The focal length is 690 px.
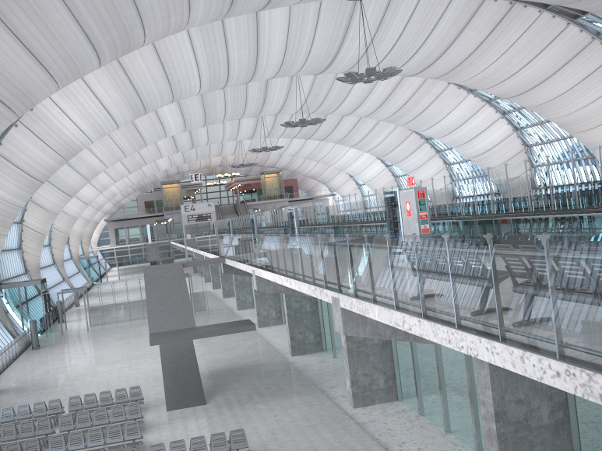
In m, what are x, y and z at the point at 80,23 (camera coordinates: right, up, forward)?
(-8.15, 7.48, 25.42)

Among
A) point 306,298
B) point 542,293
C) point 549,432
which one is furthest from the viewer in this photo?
point 306,298

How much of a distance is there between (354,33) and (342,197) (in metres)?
16.2

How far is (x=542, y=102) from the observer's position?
5339 centimetres

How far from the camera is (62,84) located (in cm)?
2916

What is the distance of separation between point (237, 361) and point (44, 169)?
806 inches

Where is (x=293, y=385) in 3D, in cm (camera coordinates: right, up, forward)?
(-30, -615, 2664)

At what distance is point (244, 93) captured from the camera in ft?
203

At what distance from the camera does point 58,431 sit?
78.4ft

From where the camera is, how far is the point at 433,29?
45.8 metres

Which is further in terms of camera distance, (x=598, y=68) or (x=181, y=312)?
(x=598, y=68)

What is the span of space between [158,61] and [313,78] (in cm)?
2280

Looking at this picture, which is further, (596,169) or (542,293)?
(596,169)

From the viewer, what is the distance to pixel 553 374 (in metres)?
5.92

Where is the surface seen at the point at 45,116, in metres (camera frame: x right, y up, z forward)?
(-15.11, 6.47, 40.71)

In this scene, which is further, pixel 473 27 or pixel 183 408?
pixel 473 27

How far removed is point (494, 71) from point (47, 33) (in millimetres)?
35076

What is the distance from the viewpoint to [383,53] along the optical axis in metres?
48.1

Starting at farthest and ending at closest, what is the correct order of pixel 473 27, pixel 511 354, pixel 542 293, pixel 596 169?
pixel 473 27 > pixel 596 169 > pixel 511 354 > pixel 542 293

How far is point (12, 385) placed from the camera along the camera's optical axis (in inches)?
1300

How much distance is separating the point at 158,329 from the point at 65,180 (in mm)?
39651

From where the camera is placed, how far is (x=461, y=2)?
43.9 m

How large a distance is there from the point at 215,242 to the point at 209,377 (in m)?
7.11
